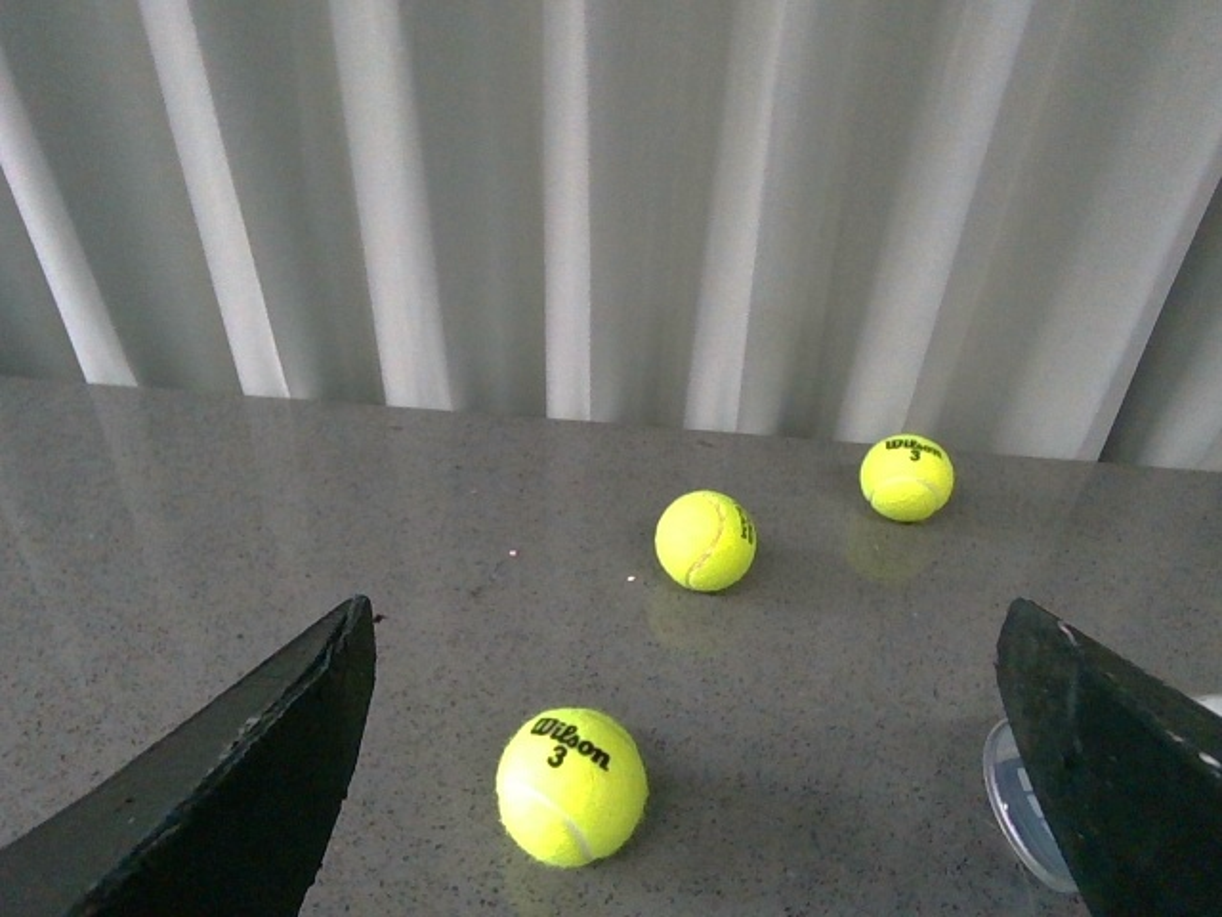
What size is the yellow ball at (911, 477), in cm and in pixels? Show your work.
Real span ≈ 6.7 cm
Edge pixels: (862, 477), (953, 477)
Span in the image = 953 − 862 = 91 px
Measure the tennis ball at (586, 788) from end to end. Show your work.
Real span ≈ 6.7 cm
Edge pixels: (497, 788), (646, 788)
Span in the image = 646 − 497 = 149 px
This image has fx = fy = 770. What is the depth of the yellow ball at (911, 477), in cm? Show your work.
Distance = focal length × real span / span in the image = 770 × 6.7 / 91 = 56.7 cm
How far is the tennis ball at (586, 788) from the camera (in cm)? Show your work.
Distance = focal length × real span / span in the image = 770 × 6.7 / 149 = 34.6 cm
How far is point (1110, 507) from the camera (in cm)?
64.2
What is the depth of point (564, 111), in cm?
56.8
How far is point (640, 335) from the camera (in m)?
0.684
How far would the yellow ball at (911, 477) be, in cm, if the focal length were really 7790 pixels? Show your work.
Distance = focal length × real span / span in the image = 7790 × 6.7 / 91 = 573.5 cm
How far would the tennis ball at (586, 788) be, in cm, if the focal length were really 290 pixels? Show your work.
Distance = focal length × real span / span in the image = 290 × 6.7 / 149 = 13.0 cm
